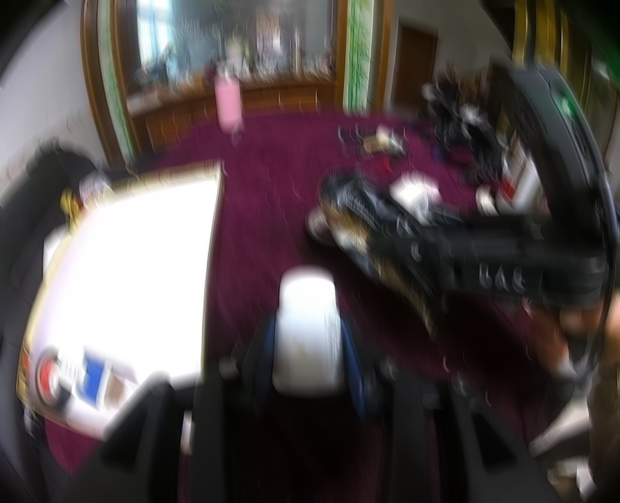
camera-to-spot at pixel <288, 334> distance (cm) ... 10.6
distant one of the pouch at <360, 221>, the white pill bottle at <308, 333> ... pouch
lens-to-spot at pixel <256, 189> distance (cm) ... 33.1
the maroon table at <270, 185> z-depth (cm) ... 33.7
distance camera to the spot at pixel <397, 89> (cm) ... 343.7
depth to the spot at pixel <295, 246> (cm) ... 25.4
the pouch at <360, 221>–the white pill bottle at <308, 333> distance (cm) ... 8.7
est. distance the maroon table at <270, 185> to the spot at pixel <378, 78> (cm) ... 125.9
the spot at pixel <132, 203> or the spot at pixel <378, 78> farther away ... spot at pixel <378, 78>
